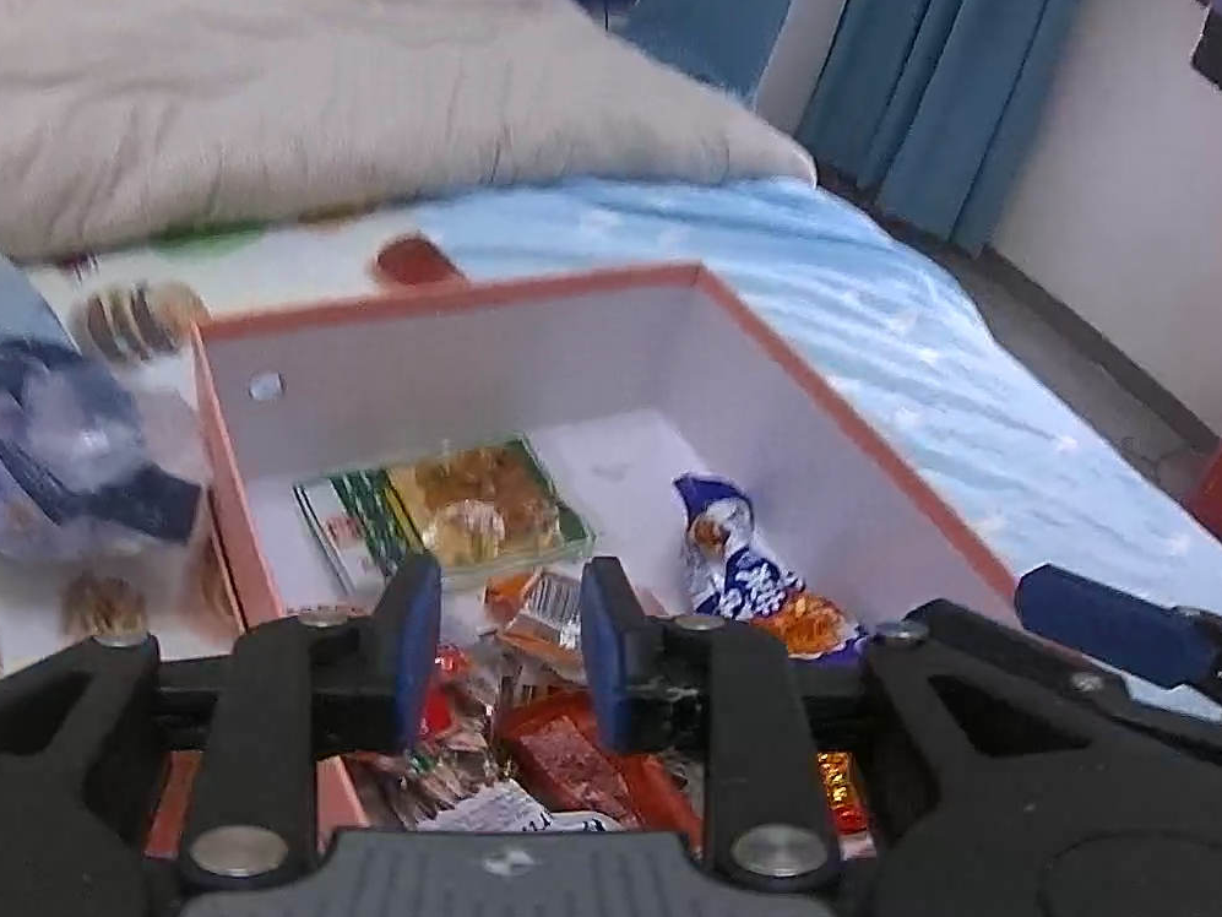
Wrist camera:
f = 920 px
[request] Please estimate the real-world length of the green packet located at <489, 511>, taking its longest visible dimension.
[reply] Looks like 14.1 cm.
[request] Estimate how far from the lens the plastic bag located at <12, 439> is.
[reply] 38.5 cm from the camera.
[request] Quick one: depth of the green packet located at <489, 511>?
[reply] It's about 51.2 cm away.
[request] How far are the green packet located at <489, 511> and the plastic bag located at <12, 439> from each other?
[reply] I get 26.0 cm.
